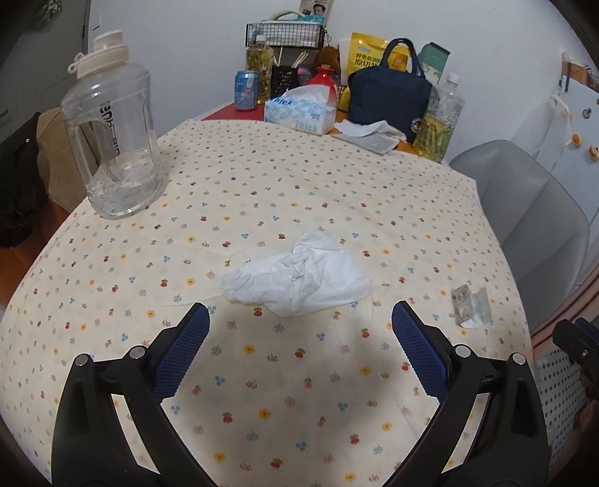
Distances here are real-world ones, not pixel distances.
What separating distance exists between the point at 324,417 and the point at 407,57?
0.829 m

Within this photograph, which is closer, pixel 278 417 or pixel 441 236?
pixel 278 417

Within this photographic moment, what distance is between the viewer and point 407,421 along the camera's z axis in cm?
11.9

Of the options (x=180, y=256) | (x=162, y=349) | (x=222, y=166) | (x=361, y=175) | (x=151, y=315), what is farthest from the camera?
(x=361, y=175)

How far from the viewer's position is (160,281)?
0.588 feet

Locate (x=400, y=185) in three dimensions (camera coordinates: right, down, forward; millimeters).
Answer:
(167, -88, 346)

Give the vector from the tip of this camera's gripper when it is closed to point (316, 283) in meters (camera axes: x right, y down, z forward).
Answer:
(0.015, 0.000, 0.052)

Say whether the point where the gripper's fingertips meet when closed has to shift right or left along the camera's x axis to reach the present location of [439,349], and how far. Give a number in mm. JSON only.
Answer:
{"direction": "right", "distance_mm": 52}

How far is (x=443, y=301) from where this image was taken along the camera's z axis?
0.200 meters

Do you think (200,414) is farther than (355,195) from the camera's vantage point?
No

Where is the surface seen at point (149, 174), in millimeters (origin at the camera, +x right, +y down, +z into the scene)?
(-187, -82, 236)

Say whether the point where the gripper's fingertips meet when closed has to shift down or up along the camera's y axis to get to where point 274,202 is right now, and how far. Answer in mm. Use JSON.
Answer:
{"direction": "up", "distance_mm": 79}

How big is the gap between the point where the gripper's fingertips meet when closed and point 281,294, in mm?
39

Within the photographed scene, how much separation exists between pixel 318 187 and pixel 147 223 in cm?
22.3

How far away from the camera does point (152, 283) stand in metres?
0.176

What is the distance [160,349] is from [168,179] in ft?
0.949

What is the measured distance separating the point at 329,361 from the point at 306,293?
0.056 meters

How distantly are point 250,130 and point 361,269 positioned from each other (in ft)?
1.211

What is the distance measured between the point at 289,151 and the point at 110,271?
1.059ft

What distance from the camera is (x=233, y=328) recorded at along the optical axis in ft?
0.536

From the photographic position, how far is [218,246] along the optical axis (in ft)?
0.709

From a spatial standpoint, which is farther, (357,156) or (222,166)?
(357,156)

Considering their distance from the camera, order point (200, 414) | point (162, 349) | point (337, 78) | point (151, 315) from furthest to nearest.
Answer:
1. point (337, 78)
2. point (151, 315)
3. point (200, 414)
4. point (162, 349)

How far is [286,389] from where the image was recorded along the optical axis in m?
0.136

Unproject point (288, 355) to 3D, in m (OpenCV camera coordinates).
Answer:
(-0.008, 0.085, 0.154)

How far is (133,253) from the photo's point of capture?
19.4 cm

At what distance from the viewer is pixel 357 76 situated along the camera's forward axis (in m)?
0.481
